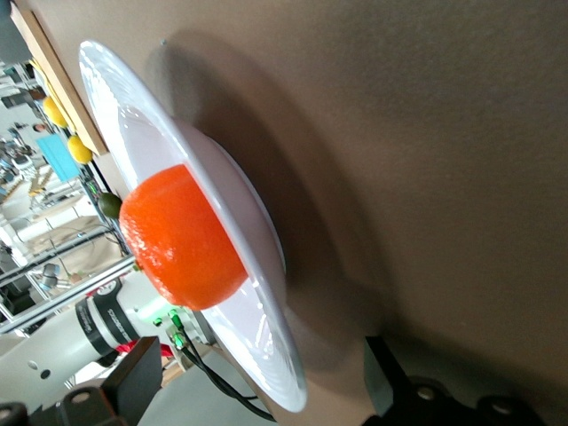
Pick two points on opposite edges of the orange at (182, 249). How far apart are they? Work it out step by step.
Actual size: about 6.9 cm
Edges: (143, 182), (214, 303)
Size in pixels = sqrt((214 - 143)^2 + (303 - 182)^2) = 140 px
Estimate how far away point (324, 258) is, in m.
0.14
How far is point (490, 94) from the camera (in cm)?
6.2
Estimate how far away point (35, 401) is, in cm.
55.4
